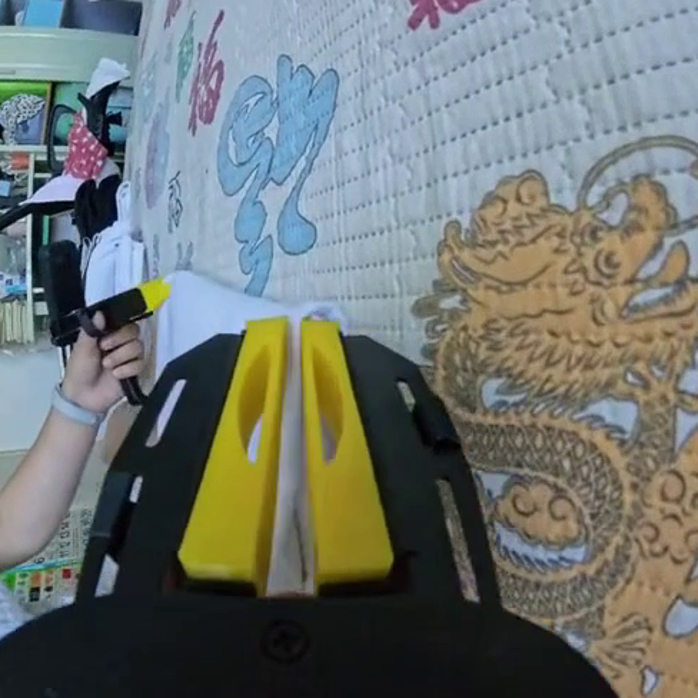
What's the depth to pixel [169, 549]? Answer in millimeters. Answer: Somewhere near 58 millimeters.
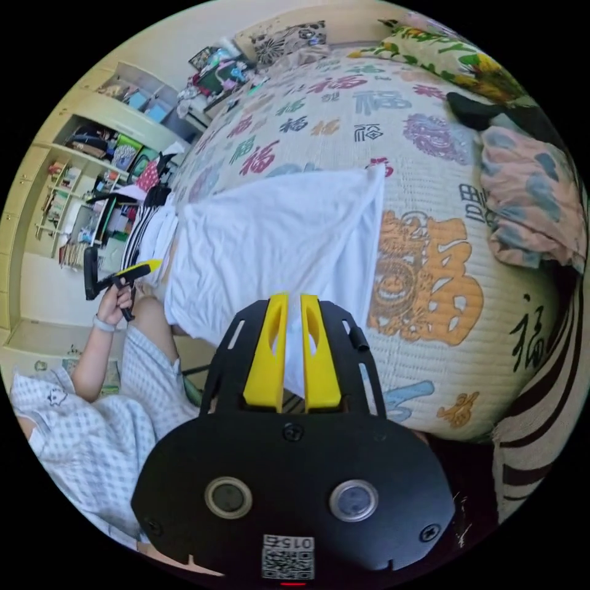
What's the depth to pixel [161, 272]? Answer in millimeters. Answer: Somewhere near 462 millimeters.
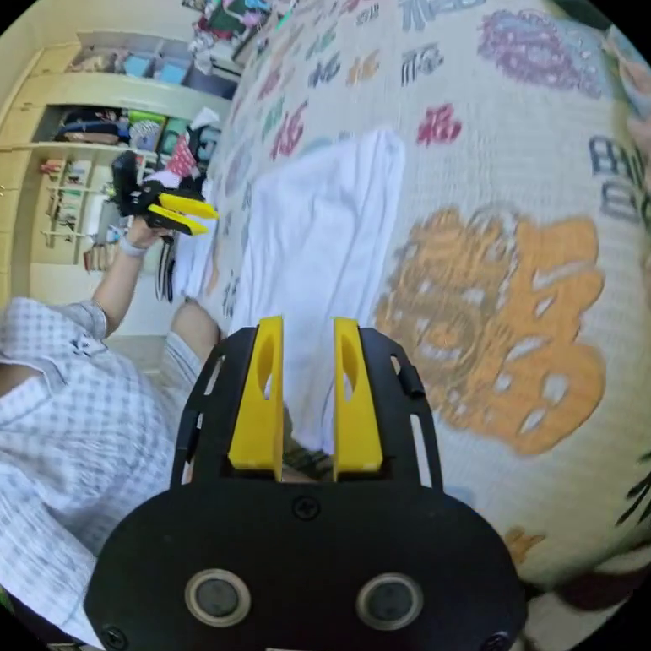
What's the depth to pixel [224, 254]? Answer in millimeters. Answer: Somewhere near 517 millimeters.
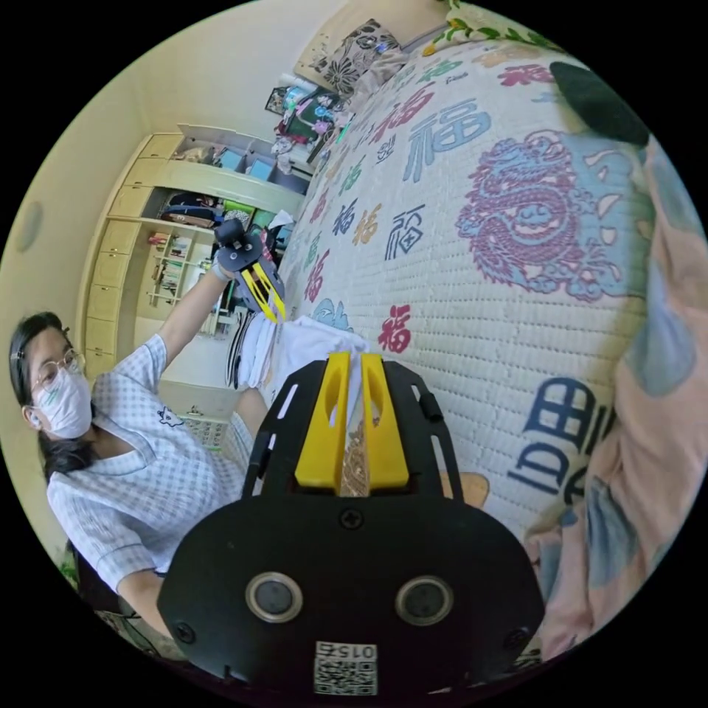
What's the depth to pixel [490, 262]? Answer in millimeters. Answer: Somewhere near 112 millimeters.
